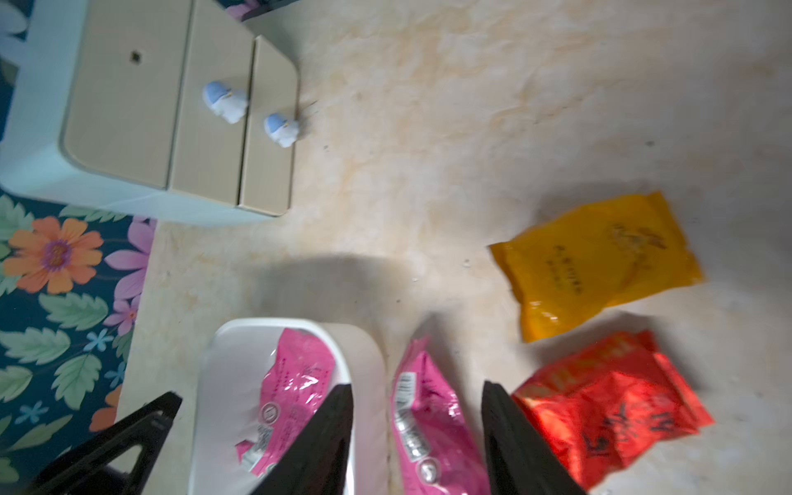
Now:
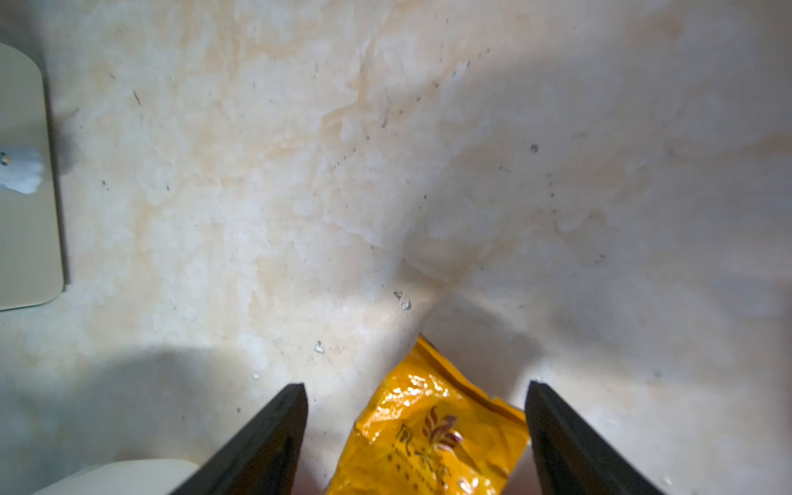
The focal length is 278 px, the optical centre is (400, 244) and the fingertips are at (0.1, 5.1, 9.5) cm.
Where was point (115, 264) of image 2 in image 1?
[324, 198]
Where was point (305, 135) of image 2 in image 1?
[477, 125]
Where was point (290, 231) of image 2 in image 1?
[456, 186]
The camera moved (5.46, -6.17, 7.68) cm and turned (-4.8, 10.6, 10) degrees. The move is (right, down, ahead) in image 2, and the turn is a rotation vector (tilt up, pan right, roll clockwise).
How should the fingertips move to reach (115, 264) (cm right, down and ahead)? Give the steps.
Same point in image 1: (324, 198)
Lens distortion: small
Without the rotation = (324, 198) rotated by (4.8, -10.6, -10) degrees = (254, 189)
Disparity in x = 254 − 115 = 139 px
Pixels from centre = 254 − 400 = -146 px
Depth = (focal length × move right − pixels from centre × move ahead) / disparity = (278 × 5.46 − (-146) × 7.68) / 139 = (1517.88 − (-1121.28)) / 139 = 2639.16 / 139 = 19.0 cm
Right of the camera = (x − centre x) × depth / focal length = (115 − 400) × 19.0 / 278 = -19.5 cm
Down from the camera = (y − centre y) × depth / focal length = (264 − 244) × 19.0 / 278 = 1.4 cm
Offset = (right, down, depth) − fingertips = (-19.5, 1.4, 19.0) − (0.1, 5.1, 9.5) = (-19.6, -3.7, 9.5) cm
Is that point where the fingertips would close? no
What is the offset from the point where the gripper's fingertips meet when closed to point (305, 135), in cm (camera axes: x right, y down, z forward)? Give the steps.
Same point in image 1: (477, 125)
Lens distortion: small
Without the rotation = (477, 125) rotated by (4.8, -10.6, -10) degrees = (402, 93)
Disparity in x = 402 − 305 = 97 px
Pixels from centre = 402 − 400 = 2 px
Depth = (focal length × move right − pixels from centre × move ahead) / disparity = (278 × 5.46 − 2 × 7.68) / 97 = (1517.88 − 15.36) / 97 = 1502.52 / 97 = 15.5 cm
Right of the camera ≈ -5.3 cm
Down from the camera ≈ -5.7 cm
Offset = (right, down, depth) − fingertips = (-5.3, -5.7, 15.5) − (0.1, 5.1, 9.5) = (-5.4, -10.8, 6.0) cm
Is that point where the fingertips would close? no
